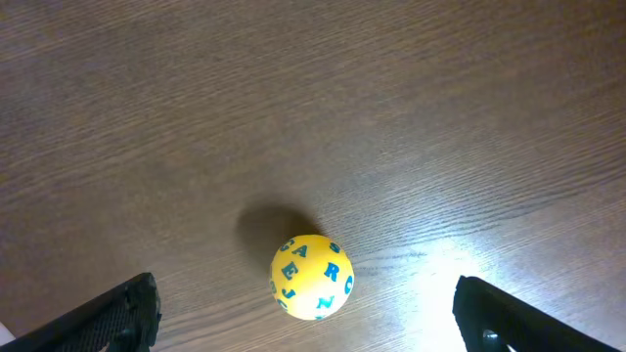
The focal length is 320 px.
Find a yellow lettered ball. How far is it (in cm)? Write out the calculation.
Location: (311, 274)
Edges: (312, 235), (312, 319)
Size in the image = 319 − 235 = 84 px
Physical size ≈ 6.1 cm
Distance = focal length × physical size ÷ size in the image = 320 × 6.1 ÷ 84 = 23.2 cm
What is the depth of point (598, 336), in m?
0.334
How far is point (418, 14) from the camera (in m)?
0.266
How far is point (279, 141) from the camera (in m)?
0.270
